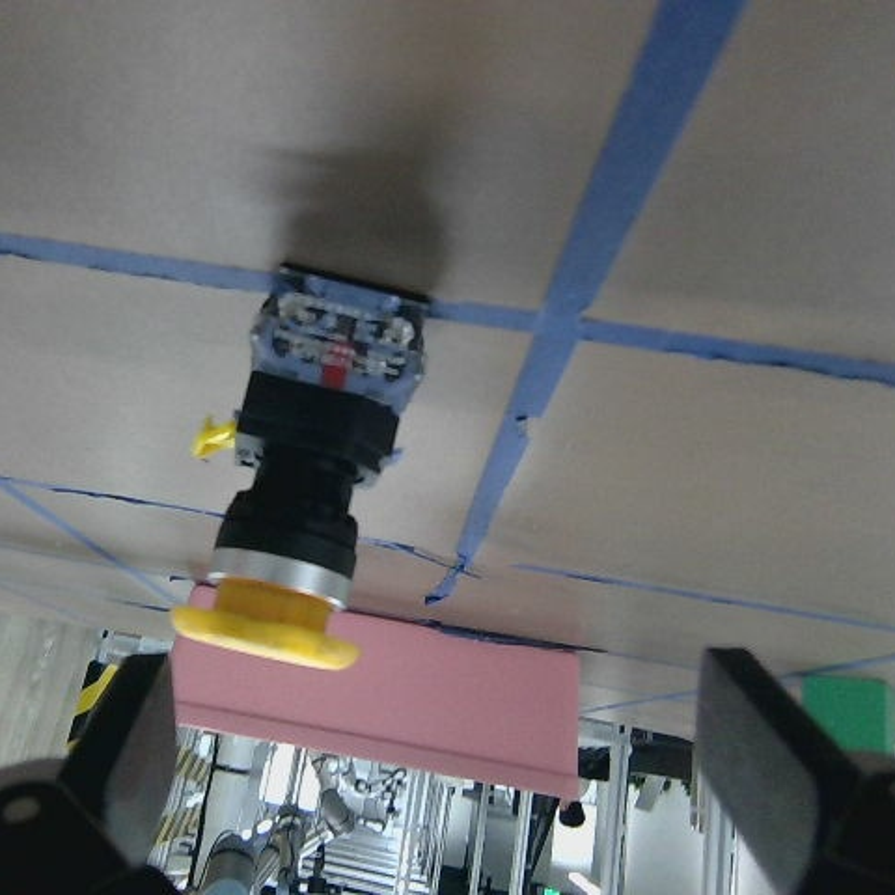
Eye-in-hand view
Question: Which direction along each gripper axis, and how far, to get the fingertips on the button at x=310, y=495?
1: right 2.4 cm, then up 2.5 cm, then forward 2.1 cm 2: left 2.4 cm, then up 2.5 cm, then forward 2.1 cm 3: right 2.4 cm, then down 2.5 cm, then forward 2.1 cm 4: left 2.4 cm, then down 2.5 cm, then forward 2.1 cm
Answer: 2

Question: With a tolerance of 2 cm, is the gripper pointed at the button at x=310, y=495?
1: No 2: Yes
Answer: 1

